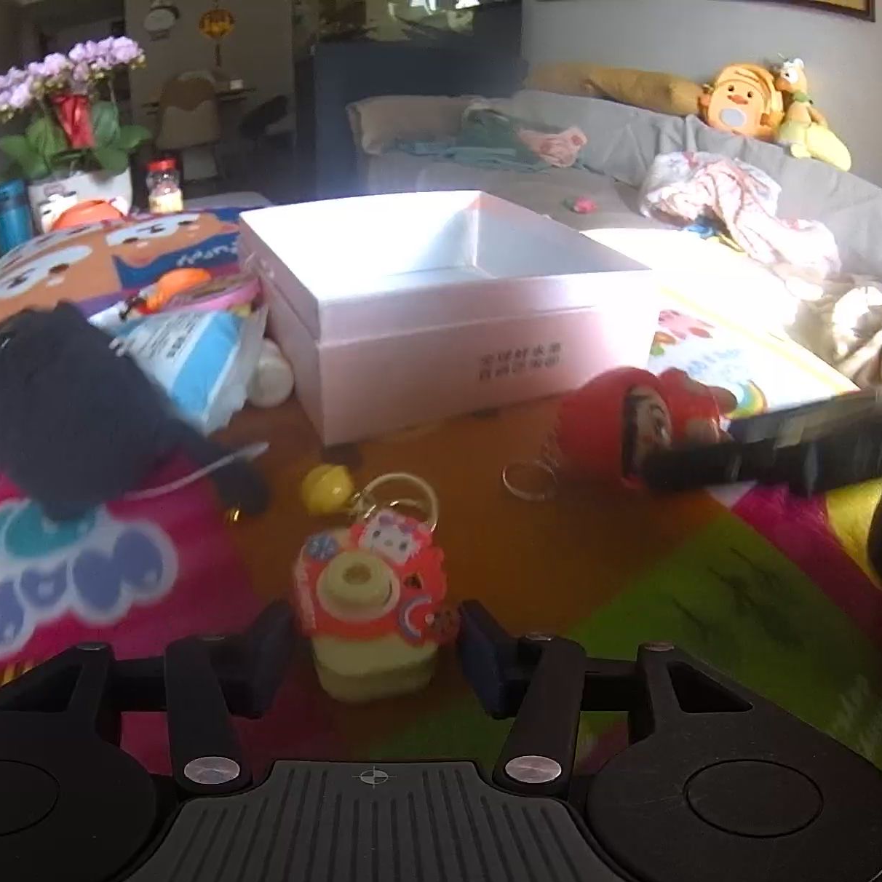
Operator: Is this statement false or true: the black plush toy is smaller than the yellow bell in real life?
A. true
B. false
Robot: B
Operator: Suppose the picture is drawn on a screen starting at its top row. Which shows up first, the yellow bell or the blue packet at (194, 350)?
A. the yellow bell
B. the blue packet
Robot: B
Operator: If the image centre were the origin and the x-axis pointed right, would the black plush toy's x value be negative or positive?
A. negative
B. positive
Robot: A
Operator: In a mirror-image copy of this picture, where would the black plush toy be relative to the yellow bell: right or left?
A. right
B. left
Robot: A
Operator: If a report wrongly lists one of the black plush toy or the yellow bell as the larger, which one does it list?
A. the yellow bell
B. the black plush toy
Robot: A
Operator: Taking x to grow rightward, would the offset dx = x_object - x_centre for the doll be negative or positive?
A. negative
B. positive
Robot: B
